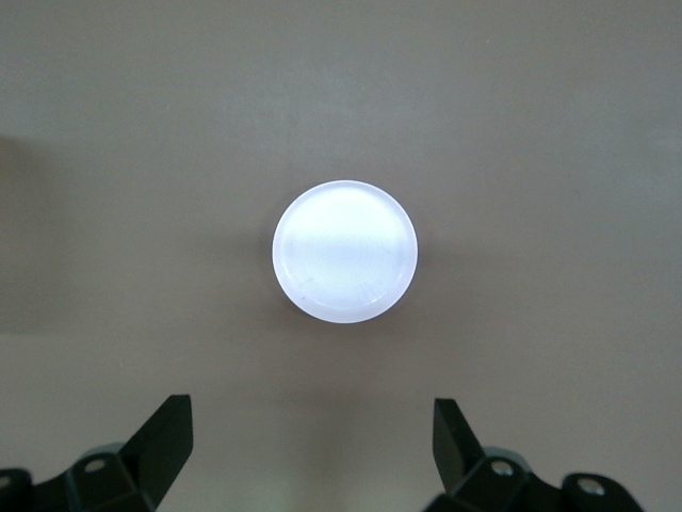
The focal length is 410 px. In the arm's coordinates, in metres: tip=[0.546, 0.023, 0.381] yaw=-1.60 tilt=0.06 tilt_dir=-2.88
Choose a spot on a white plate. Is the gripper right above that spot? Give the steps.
White plate: pixel (344, 244)
Spot straight below the gripper: (327, 253)
Gap right in the picture: about 0.022 m
Gap up in the picture: about 0.012 m
Picture right, in the arm's axes = (cos(yaw), sin(yaw)) = (cos(-1.60), sin(-1.60)) = (-0.029, -1.000)
Picture up, in the arm's axes = (-sin(yaw), cos(yaw)) = (1.000, -0.029)
Move = gap right * picture right + gap up * picture up = 0.022 * (-0.029, -1.000) + 0.012 * (1.000, -0.029) = (0.011, -0.022) m
Target = tip + move = (0.546, 0.023) + (0.011, -0.022) = (0.557, 0.001) m
Distance to move = sqrt(0.011^2 + (-0.022)^2) = 0.025 m
Lined up (within 0.02 m)? 0.025 >= 0.02, so no
